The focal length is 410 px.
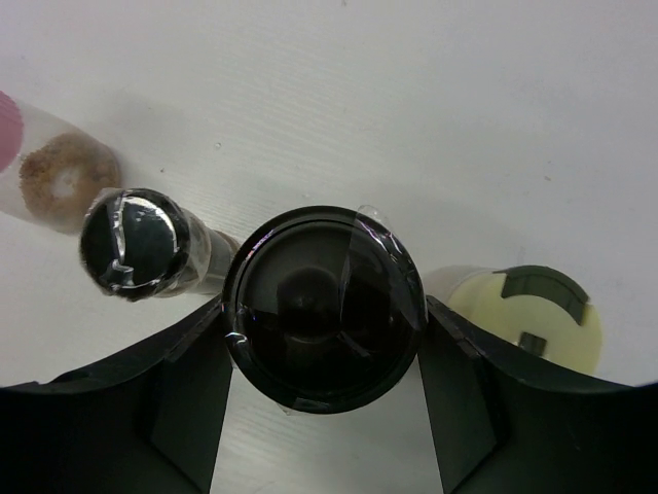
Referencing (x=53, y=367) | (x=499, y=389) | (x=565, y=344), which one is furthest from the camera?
(x=53, y=367)

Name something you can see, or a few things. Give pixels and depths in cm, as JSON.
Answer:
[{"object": "black-capped jar", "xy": [324, 307], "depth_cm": 11.6}, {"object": "pink-capped jar", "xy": [62, 180], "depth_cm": 21.4}, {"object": "pale-yellow-capped jar", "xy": [529, 317], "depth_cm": 13.9}]

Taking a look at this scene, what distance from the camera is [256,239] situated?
0.121 metres

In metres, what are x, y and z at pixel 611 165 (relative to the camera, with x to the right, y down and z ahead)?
(0.183, -0.051, 0.257)

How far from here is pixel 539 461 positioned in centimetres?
6.1

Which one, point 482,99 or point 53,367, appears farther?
point 482,99

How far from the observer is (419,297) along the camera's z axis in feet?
0.382

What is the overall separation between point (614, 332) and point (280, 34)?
0.931ft

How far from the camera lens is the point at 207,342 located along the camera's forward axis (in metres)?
0.109

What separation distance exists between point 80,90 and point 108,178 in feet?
0.236

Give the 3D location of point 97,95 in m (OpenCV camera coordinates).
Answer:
(-0.151, -0.099, 0.265)

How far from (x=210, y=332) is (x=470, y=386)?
0.068 metres

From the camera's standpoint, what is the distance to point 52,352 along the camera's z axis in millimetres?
241

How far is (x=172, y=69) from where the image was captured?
268 millimetres

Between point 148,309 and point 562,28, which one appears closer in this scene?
point 148,309

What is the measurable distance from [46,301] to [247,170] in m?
0.146

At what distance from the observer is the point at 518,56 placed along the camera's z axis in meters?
0.268

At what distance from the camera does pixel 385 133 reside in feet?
0.854
